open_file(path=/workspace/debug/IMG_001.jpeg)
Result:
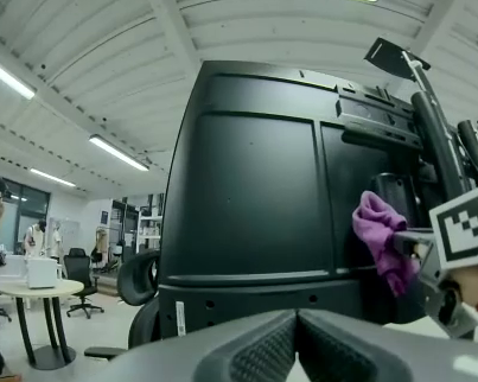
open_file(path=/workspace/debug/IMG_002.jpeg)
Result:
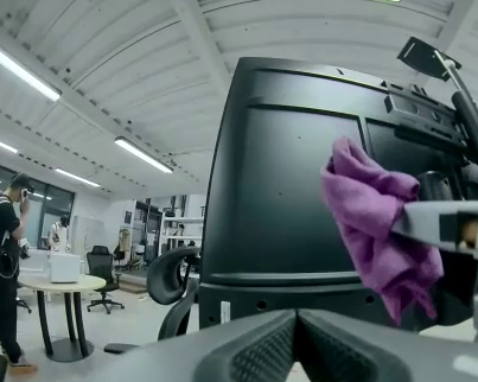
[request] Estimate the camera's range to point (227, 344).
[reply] roughly 6.0 centimetres
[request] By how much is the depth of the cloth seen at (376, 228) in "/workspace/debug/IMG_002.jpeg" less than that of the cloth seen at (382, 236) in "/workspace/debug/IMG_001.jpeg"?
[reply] 10.0 centimetres
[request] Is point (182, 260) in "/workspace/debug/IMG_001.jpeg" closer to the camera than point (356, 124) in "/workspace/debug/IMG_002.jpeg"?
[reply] yes
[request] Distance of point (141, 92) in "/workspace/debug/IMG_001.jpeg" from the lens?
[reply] roughly 201.0 centimetres
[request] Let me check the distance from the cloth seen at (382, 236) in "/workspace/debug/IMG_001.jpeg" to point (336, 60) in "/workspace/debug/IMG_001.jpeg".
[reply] roughly 193.5 centimetres
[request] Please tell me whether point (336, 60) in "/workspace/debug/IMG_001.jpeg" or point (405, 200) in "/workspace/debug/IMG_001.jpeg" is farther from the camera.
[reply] point (336, 60) in "/workspace/debug/IMG_001.jpeg"
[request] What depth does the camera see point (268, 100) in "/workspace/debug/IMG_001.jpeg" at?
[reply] roughly 39.0 centimetres
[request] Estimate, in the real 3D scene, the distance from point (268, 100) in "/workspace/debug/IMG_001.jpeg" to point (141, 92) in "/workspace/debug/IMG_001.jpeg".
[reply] roughly 223.1 centimetres
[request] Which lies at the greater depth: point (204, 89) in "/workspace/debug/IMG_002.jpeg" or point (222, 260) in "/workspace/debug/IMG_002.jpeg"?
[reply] point (204, 89) in "/workspace/debug/IMG_002.jpeg"
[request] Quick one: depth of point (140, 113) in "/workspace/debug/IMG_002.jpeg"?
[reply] roughly 238.9 centimetres
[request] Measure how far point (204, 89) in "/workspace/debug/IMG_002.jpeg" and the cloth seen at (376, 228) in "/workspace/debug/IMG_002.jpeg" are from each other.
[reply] roughly 223.4 centimetres
